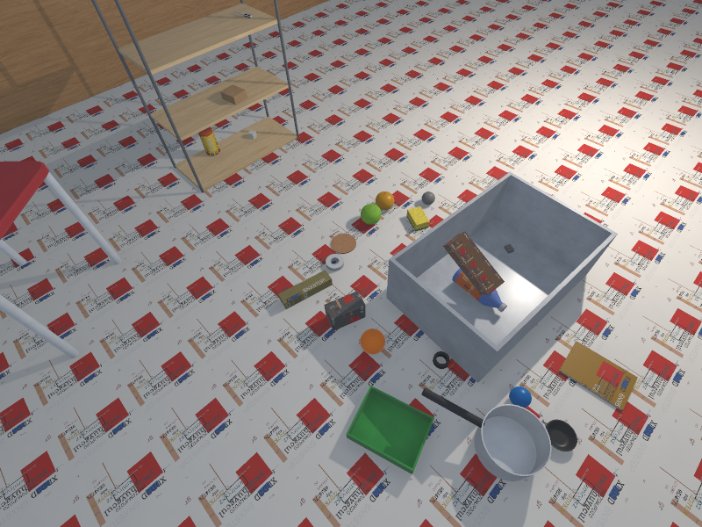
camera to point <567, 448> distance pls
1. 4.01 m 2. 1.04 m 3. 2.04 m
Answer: 2. 1.04 m
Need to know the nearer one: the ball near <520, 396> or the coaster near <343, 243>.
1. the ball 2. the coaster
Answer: 1. the ball
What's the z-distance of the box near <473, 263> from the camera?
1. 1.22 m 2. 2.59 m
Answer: 1. 1.22 m
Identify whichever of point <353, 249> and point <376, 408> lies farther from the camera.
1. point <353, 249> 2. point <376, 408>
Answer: 1. point <353, 249>
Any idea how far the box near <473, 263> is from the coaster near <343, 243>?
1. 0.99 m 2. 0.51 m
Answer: 2. 0.51 m
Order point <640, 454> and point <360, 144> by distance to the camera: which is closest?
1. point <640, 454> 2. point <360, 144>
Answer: 1. point <640, 454>
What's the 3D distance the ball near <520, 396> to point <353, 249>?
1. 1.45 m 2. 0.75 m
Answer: 2. 0.75 m
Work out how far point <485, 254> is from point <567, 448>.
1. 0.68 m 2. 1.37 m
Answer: 1. 0.68 m
